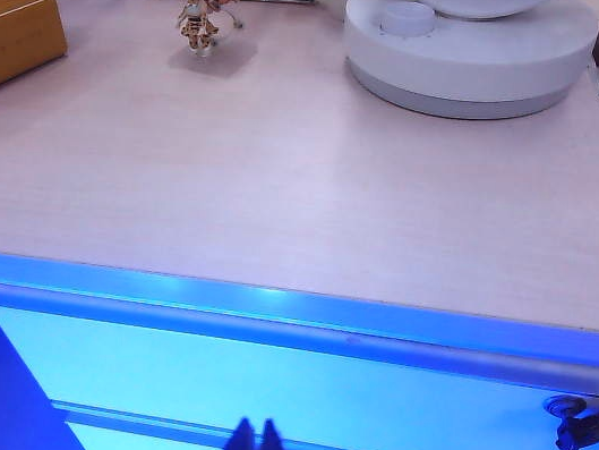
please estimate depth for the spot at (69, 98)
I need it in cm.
43.7
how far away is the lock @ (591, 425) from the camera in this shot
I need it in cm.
29.4
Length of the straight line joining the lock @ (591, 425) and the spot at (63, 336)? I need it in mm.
343
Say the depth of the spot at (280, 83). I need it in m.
0.452
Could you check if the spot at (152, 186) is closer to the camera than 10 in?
No.
